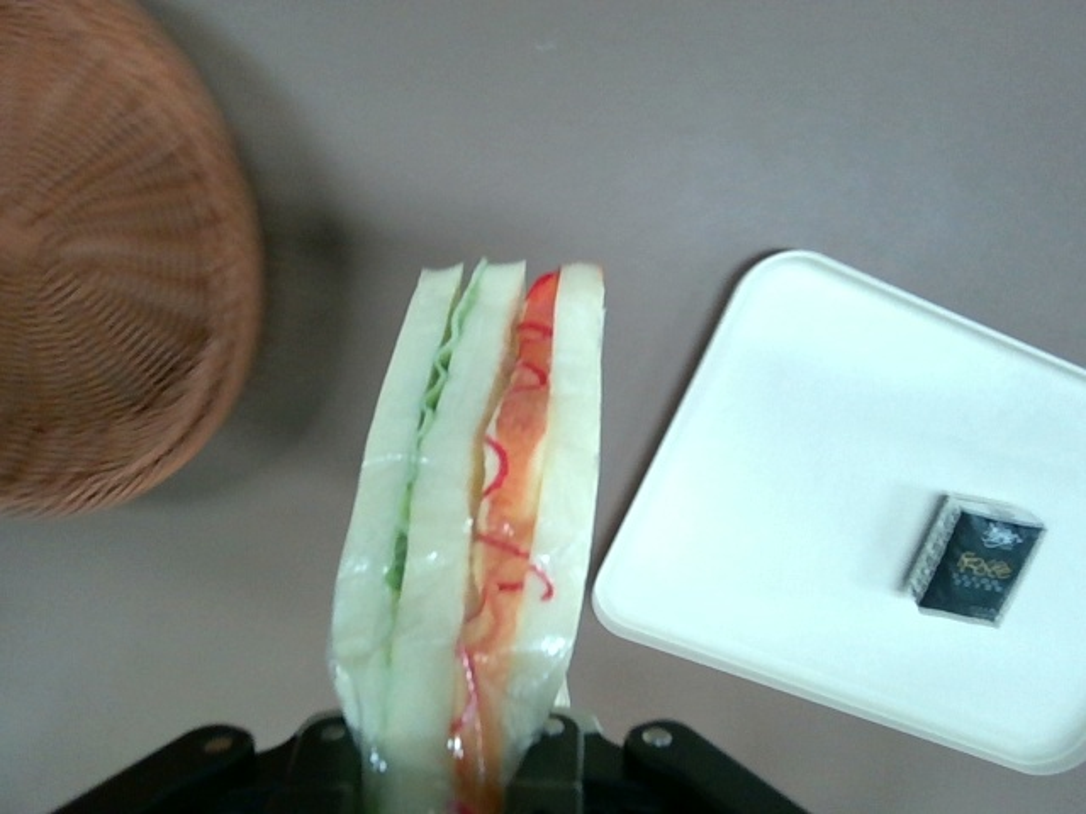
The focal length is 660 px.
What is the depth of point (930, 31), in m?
0.34
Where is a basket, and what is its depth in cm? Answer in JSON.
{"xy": [100, 253], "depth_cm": 36.2}
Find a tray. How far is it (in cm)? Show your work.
Position in the image: (798, 492)
Opposite edges: (828, 705), (959, 317)
Apparent span = sqrt((959 - 828)^2 + (705 - 317)^2) = 410 px
Physical span ≈ 27.1 cm
Distance = focal length * physical span / apparent span = 660 * 27.1 / 410 = 43.6 cm
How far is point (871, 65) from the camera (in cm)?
34.0
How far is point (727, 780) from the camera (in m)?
0.10
